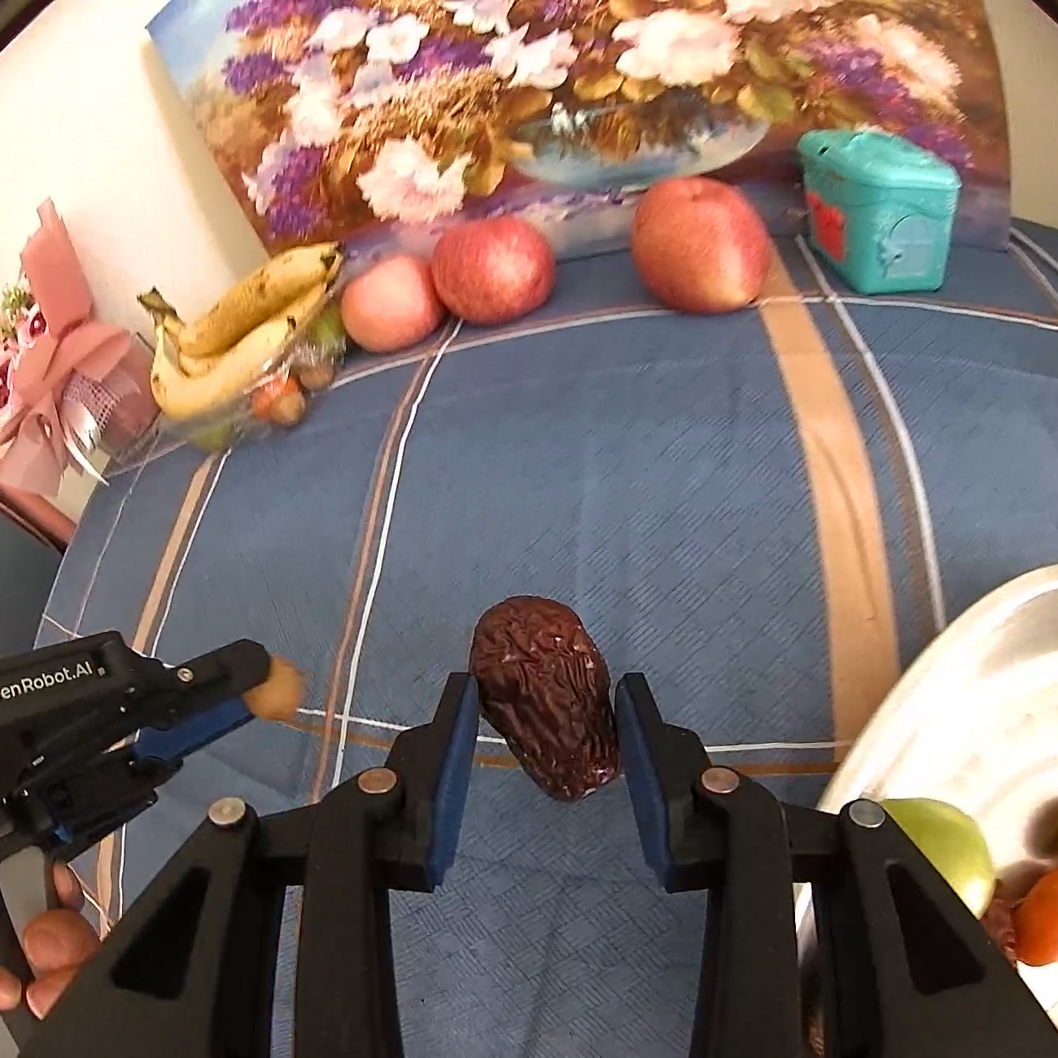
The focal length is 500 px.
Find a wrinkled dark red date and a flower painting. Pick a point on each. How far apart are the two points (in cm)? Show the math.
Wrinkled dark red date: at (536, 666), depth: about 11.6 cm
Flower painting: at (442, 141), depth: about 24.0 cm
Offset across the image: about 30.9 cm
Depth offset = 24.0 - 11.6 = 12.4 cm
Total distance = sqrt(offset across the image^2 + depth offset^2) = sqrt(30.9^2 + 12.4^2) = 33.3 cm
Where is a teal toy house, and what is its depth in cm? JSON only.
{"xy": [880, 196], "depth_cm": 15.2}
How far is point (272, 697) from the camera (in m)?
0.165
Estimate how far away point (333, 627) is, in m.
0.221
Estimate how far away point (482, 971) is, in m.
0.129
